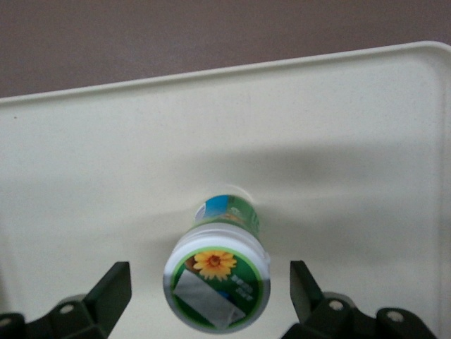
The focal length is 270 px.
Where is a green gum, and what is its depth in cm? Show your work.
Pixel: (217, 282)
Edges: (180, 239), (269, 297)
Size in the image = √((269 − 180)² + (297 − 239)²) = 106 px
Real size ≈ 5.3 cm
Depth = focal length × real size / size in the image = 270 × 5.3 / 106 = 13.5 cm
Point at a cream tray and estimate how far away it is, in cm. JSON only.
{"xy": [352, 141], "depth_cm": 20.2}
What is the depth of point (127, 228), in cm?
22.3
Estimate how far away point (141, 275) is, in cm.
23.0
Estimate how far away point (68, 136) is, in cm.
21.2
